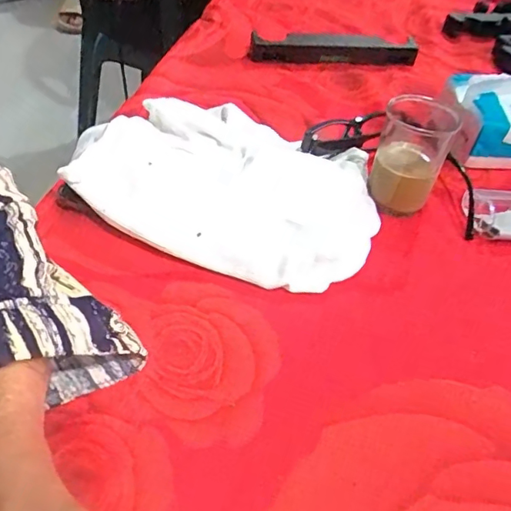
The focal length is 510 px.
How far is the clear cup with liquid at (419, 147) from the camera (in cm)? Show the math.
Endpoints: (432, 98), (380, 210)
Actual size ~ 9.7 cm
Size in pixels = sqrt((432 - 380)**2 + (210 - 98)**2) = 123 px
Distance from the camera = focal length * actual size / size in pixels = 510 * 9.7 / 123 = 40.2 cm
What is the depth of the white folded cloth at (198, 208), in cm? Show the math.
Endpoints: (78, 138), (370, 246)
Actual size ~ 24.0 cm
Size in pixels = sqrt((370 - 78)**2 + (246 - 138)**2) = 311 px
Distance from the camera = focal length * actual size / size in pixels = 510 * 24.0 / 311 = 39.4 cm
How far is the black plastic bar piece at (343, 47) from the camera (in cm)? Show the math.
Endpoints: (249, 46), (418, 52)
Actual size ~ 20.0 cm
Size in pixels = sqrt((418 - 249)**2 + (52 - 46)**2) = 169 px
Distance from the camera = focal length * actual size / size in pixels = 510 * 20.0 / 169 = 60.4 cm
